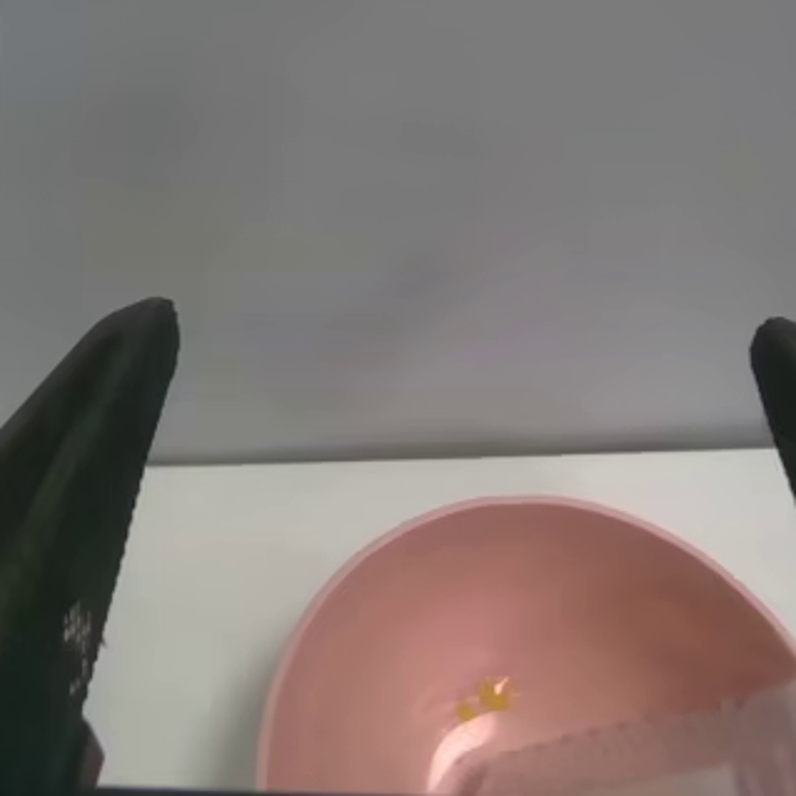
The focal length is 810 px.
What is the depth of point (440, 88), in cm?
21.1
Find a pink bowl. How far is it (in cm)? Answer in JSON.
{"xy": [527, 622], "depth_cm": 26.6}
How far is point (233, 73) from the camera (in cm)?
20.3
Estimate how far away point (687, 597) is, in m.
0.24
